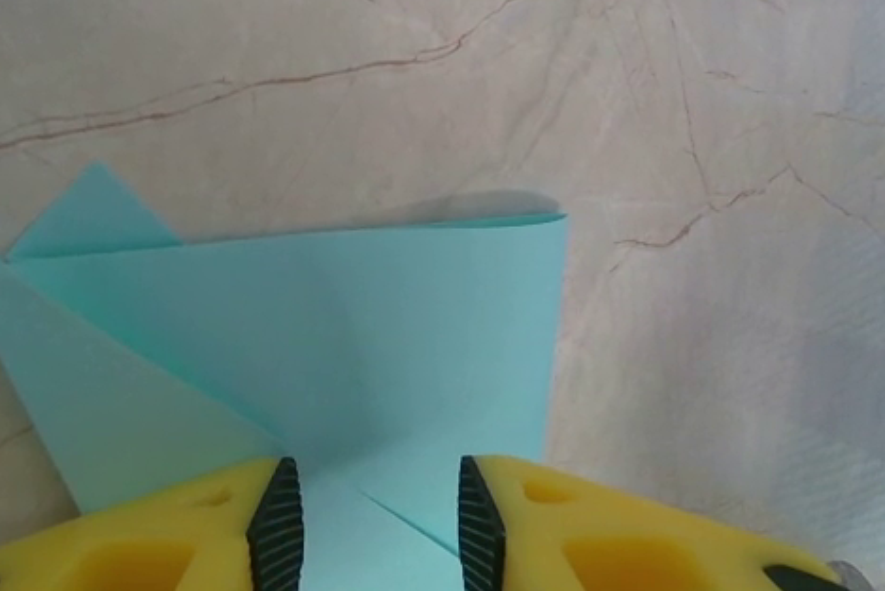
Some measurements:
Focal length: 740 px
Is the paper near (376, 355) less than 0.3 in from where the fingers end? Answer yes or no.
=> No
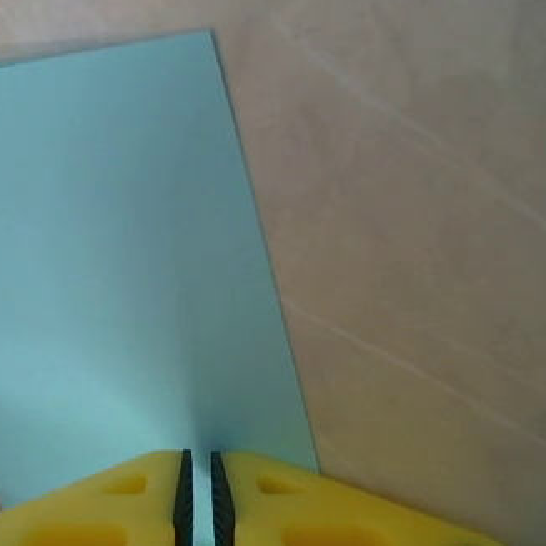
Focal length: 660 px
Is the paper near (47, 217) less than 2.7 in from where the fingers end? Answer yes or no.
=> Yes
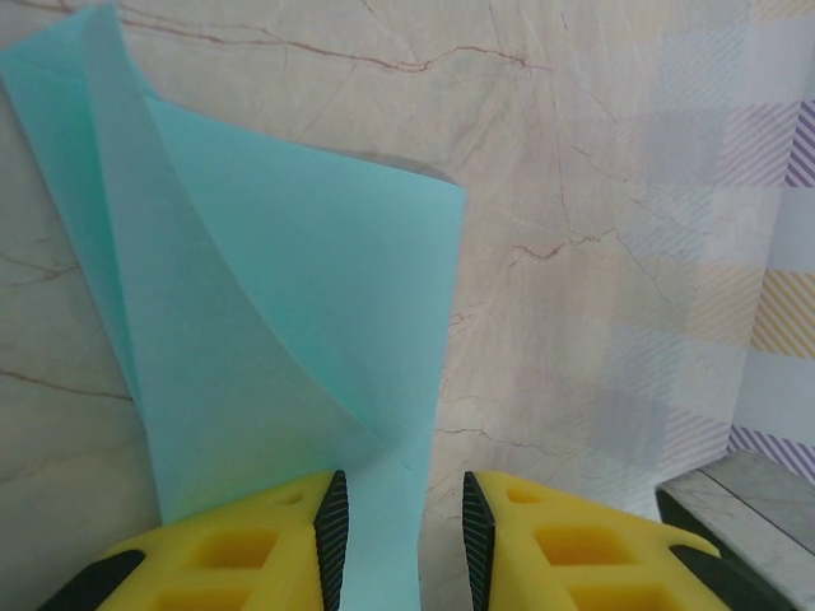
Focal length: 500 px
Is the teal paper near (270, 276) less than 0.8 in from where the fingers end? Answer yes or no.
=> No
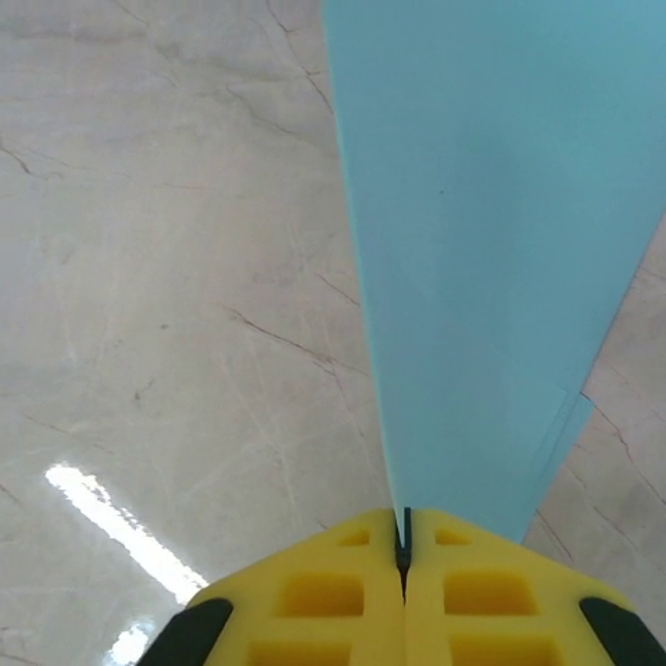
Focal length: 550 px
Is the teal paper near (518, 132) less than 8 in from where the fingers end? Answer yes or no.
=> Yes
